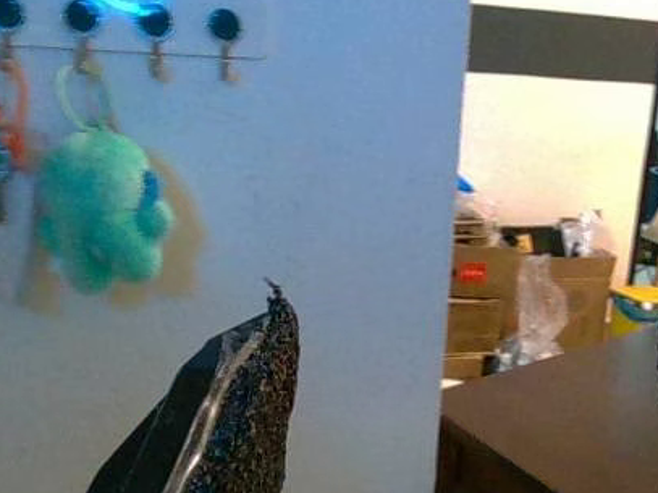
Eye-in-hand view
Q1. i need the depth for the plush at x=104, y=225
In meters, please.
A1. approx. 0.372m

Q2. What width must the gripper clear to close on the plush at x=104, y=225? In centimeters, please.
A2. approx. 7.6cm

